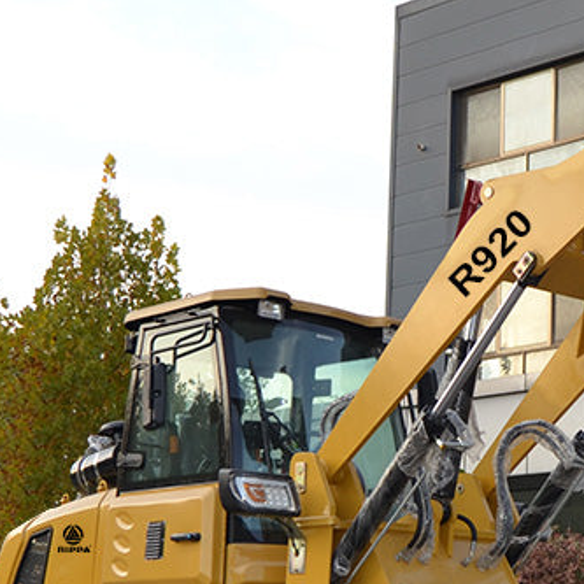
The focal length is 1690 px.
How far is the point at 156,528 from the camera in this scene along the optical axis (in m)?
8.82

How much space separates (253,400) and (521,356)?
57.7ft

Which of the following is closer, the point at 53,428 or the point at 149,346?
the point at 149,346

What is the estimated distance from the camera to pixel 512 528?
8430 mm

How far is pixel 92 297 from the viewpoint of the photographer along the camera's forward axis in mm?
20942

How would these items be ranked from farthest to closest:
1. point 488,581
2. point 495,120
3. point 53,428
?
point 495,120 > point 53,428 > point 488,581

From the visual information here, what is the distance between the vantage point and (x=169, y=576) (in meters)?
8.64

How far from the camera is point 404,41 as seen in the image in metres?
29.3

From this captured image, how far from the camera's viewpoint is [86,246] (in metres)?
21.0

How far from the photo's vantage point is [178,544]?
28.4ft

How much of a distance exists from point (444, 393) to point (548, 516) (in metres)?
1.30

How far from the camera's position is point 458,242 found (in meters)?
7.87

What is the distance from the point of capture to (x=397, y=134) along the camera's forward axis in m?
29.1

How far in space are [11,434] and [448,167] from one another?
32.7 feet

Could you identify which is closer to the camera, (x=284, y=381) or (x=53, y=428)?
(x=284, y=381)

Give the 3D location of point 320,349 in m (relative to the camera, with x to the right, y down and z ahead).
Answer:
(0.15, 0.32, 9.32)

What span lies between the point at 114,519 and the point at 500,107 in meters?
19.5

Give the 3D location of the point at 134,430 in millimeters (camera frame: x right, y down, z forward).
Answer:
(-854, 754, 9275)

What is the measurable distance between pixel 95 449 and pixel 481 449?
2.36 m

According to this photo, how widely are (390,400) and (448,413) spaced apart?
37cm

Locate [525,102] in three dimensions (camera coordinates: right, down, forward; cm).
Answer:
(377, -307, 2725)

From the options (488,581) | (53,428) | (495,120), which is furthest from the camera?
(495,120)
